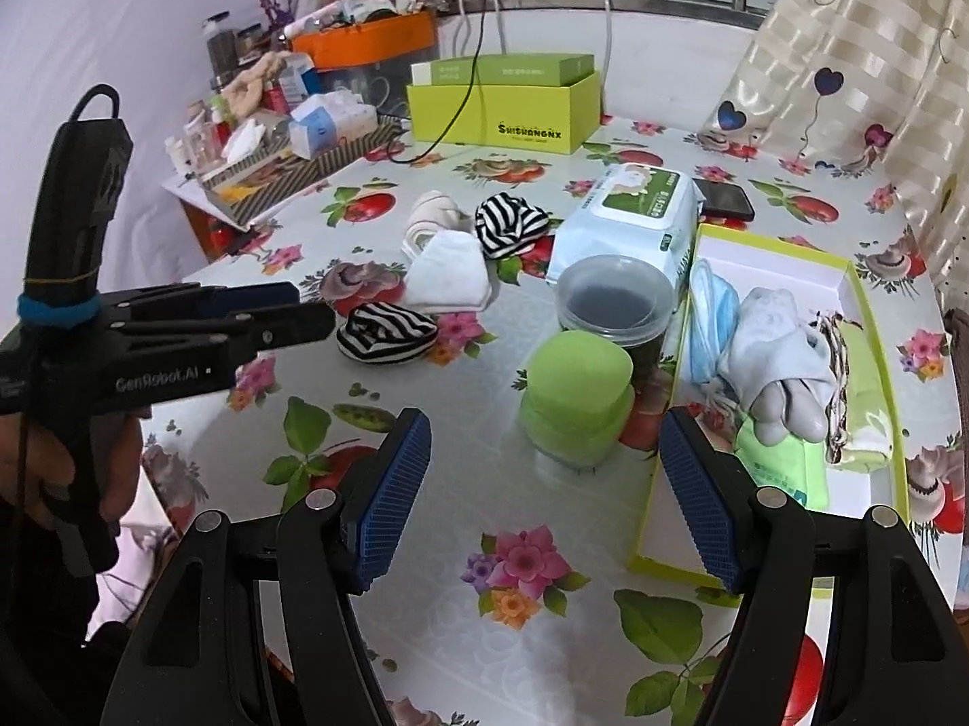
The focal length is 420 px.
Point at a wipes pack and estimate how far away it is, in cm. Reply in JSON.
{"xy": [639, 212], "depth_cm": 29.6}
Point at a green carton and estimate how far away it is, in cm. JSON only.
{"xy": [522, 117], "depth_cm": 52.9}
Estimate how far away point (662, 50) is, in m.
0.545
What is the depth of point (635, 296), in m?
0.241
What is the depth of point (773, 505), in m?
0.069
